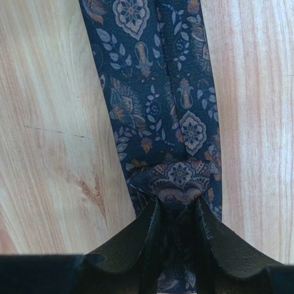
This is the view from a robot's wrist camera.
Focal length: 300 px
- the rest stretching away at 159,82 ahead of fingertips along the tool axis: 3.4 centimetres
- the rest stretching away at 159,82 lateral displacement from the gripper axis: left 0.9 centimetres
